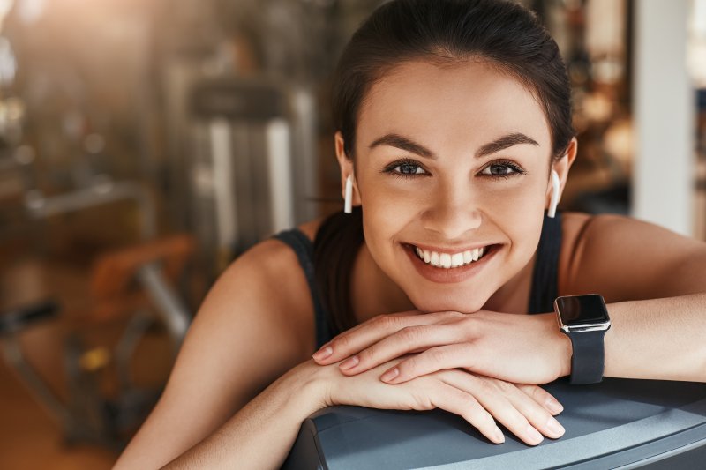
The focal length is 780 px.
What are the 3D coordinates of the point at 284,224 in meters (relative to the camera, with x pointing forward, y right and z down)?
(3.50, -0.31, -0.05)

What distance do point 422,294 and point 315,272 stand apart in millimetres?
262

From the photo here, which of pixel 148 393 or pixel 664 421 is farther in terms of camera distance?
pixel 148 393

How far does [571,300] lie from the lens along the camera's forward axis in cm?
83

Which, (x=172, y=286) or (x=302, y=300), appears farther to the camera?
(x=172, y=286)

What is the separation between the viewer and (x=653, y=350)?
85 centimetres

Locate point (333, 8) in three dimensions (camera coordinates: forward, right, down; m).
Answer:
(7.38, -0.19, -2.13)

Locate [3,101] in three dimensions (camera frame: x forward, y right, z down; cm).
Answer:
(575, -257, -98)

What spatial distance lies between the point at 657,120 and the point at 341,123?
185cm

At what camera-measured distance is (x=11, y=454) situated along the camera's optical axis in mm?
2803

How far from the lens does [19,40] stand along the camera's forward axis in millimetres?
5988

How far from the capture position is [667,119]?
8.41 ft

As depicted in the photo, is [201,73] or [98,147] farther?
[98,147]

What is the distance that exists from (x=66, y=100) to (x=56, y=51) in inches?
35.6

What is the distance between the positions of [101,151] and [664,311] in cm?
521

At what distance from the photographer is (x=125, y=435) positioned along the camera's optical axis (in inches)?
113

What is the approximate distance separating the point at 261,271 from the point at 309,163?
242 cm

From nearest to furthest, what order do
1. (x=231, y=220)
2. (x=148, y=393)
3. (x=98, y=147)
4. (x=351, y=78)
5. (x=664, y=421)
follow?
1. (x=664, y=421)
2. (x=351, y=78)
3. (x=148, y=393)
4. (x=231, y=220)
5. (x=98, y=147)

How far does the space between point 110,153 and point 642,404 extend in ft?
18.6

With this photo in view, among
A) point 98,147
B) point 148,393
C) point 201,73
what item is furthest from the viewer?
point 98,147

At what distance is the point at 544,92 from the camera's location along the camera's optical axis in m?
0.93

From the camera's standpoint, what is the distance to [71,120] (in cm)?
511

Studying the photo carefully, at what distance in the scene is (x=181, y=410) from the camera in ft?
3.40
